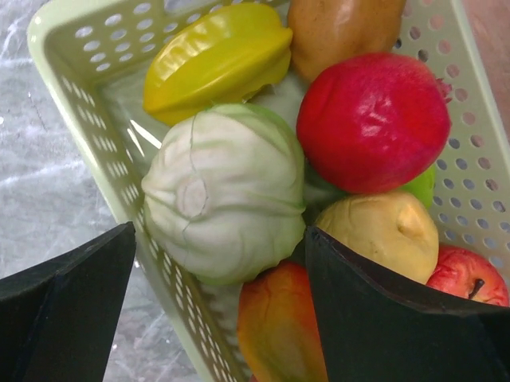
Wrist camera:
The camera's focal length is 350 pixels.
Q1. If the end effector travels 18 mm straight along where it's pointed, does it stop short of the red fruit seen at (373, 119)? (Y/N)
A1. Y

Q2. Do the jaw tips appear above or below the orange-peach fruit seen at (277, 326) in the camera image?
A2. above

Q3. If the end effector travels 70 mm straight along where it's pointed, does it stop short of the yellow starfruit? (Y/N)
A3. Y

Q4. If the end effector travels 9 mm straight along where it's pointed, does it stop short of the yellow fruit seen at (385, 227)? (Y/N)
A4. Y

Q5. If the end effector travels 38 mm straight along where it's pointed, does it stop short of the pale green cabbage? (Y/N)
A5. N

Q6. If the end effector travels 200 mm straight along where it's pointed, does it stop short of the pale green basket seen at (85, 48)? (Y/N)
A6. N

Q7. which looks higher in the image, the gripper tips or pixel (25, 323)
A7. the gripper tips

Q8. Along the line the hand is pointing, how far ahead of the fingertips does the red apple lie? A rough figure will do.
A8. approximately 16 mm

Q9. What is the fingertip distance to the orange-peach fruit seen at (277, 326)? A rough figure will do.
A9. approximately 55 mm

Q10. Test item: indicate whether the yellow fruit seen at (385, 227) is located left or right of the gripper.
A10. right

